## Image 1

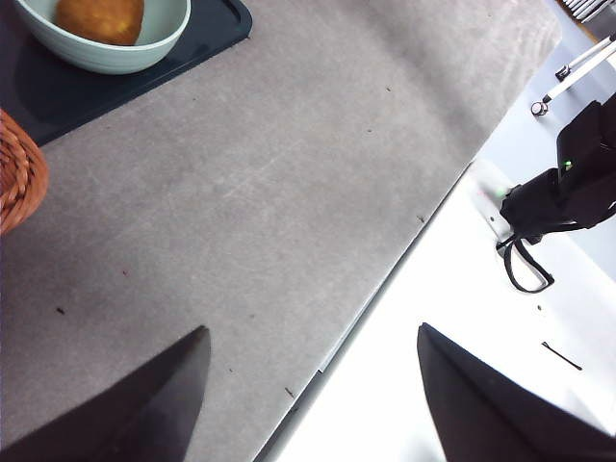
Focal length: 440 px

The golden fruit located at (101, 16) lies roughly 12 inches from the fingertips.
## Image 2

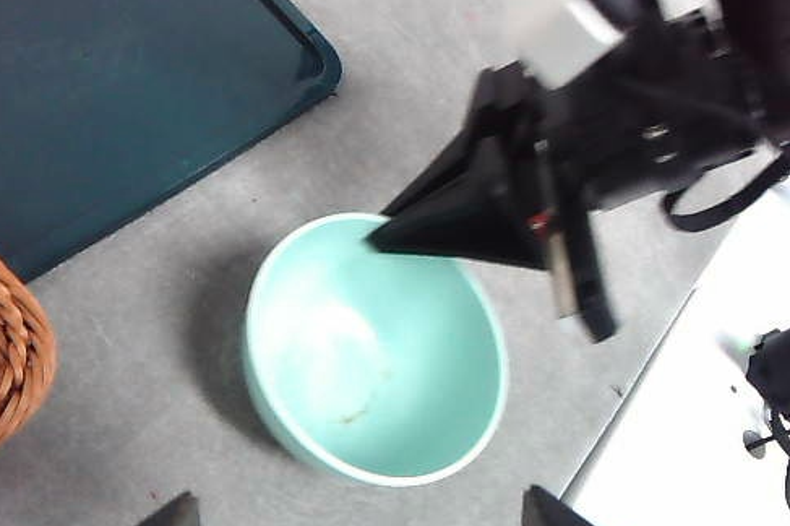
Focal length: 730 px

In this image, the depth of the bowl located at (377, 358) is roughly 15 inches.
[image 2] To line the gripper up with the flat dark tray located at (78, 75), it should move 6 inches left and 2 inches up.
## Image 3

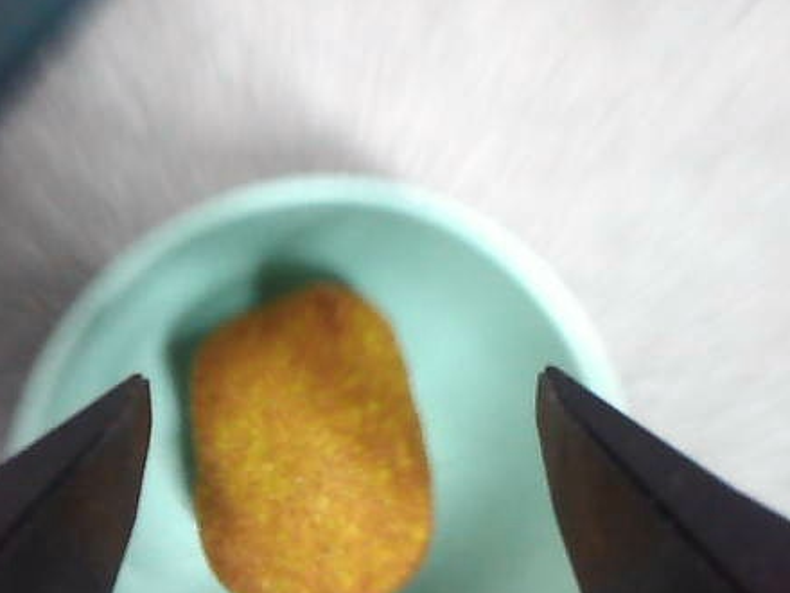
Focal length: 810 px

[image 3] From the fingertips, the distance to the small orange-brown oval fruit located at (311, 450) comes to 2 inches.
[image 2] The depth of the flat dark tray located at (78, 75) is 14 inches.
